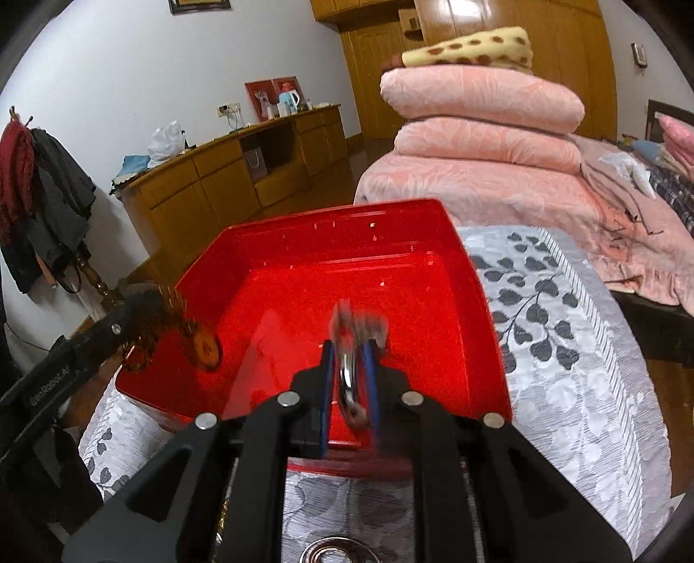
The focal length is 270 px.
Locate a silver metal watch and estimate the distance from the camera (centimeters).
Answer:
(349, 377), 11.1 centimeters

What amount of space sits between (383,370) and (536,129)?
2.833ft

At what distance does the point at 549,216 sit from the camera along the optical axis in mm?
482

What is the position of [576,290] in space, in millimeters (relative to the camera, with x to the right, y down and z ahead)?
(230, 6, 195)

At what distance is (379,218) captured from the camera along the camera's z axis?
0.27 meters

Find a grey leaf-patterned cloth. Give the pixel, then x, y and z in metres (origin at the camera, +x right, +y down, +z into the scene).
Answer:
(564, 368), at (0.165, 0.064, 0.146)

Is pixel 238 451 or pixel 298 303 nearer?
pixel 238 451

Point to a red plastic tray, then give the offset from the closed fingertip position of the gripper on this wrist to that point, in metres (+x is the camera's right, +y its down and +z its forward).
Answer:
(330, 243), offset (-0.021, -0.082, 0.164)

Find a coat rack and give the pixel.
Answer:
(93, 276)

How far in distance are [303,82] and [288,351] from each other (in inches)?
126.64

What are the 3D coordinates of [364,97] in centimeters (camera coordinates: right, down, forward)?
(23.4, -269.2, 315.4)

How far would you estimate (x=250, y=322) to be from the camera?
261 millimetres

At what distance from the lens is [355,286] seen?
0.27 m

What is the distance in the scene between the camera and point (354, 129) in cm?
339.7

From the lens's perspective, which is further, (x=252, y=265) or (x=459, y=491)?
(x=252, y=265)

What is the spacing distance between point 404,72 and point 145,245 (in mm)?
1814

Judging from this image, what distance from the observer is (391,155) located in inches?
32.19

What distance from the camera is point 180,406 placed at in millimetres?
185

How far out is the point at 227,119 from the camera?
5.844ft

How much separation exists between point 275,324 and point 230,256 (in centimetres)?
11.0

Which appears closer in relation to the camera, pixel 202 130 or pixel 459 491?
pixel 459 491
